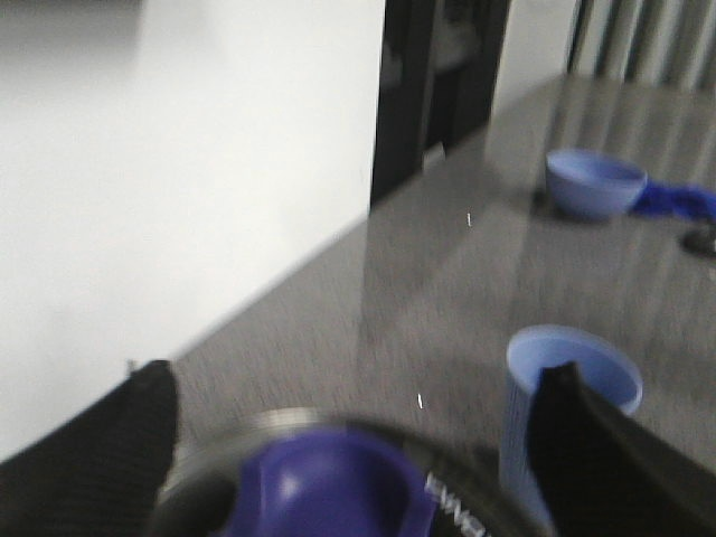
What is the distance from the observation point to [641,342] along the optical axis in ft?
1.863

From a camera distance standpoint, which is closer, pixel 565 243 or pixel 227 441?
pixel 227 441

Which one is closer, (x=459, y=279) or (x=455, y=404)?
(x=455, y=404)

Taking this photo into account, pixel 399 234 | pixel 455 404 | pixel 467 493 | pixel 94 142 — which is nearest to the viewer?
pixel 467 493

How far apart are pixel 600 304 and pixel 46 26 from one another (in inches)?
22.98

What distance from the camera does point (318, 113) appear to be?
60.0 cm

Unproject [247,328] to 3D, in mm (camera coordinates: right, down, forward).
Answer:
(-108, 82, 534)

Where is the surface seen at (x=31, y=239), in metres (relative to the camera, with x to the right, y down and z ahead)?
(-0.204, -0.002, 0.345)

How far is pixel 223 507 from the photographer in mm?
228

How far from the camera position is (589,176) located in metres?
0.869

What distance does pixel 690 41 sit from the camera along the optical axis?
76.43 inches

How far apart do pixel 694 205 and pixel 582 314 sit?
0.407 metres

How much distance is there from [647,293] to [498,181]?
14.52 inches

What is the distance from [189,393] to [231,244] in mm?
142

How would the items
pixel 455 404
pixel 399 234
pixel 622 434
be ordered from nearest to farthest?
pixel 622 434 < pixel 455 404 < pixel 399 234

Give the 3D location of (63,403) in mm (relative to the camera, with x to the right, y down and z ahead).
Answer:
(-215, 116, 402)

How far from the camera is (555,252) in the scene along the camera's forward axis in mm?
739

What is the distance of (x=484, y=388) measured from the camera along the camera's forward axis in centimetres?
49.0

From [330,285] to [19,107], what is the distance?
0.363 m

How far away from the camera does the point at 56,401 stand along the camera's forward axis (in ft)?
1.297

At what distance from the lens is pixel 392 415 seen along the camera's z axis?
0.451m

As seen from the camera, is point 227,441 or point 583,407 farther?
point 227,441

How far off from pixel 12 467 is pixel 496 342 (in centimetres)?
51.9
